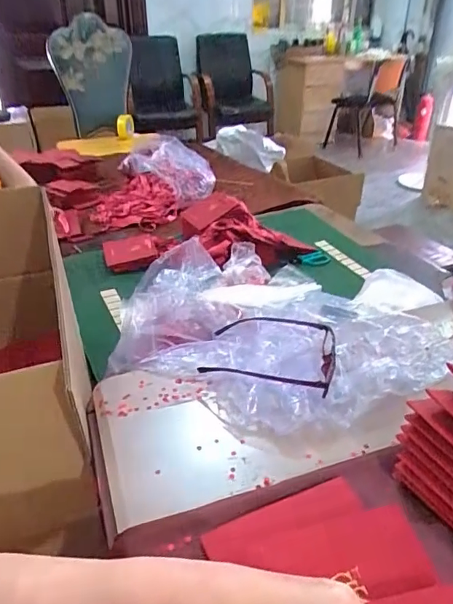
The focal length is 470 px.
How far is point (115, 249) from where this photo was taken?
1348 mm

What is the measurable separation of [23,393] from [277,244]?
0.972m

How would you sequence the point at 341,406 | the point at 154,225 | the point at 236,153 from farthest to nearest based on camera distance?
the point at 236,153
the point at 154,225
the point at 341,406

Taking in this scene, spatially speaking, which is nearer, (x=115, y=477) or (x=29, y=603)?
(x=29, y=603)

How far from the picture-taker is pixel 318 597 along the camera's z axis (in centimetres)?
22.8

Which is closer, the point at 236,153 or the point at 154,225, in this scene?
the point at 154,225

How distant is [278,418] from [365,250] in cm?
109.8

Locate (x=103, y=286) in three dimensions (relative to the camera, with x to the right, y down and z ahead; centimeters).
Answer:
(-32.9, -4.2, 125.8)

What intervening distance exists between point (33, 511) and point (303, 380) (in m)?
0.320

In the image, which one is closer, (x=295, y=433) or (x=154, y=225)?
(x=295, y=433)

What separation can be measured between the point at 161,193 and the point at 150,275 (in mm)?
1016

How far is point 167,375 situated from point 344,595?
0.356 metres

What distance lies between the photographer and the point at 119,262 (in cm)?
135.5

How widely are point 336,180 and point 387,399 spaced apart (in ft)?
5.952

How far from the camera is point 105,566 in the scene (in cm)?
27.2

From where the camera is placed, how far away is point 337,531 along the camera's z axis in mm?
380

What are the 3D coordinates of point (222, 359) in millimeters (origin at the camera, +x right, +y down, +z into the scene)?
(-5, 65, 536)

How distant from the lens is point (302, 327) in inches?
23.82

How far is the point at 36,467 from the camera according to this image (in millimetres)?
505

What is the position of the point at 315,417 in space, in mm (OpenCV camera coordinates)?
(91, 117, 479)

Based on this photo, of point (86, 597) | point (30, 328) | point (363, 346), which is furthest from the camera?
point (30, 328)

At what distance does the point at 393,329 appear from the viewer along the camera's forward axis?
605 millimetres

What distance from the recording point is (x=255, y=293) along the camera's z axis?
1065 millimetres
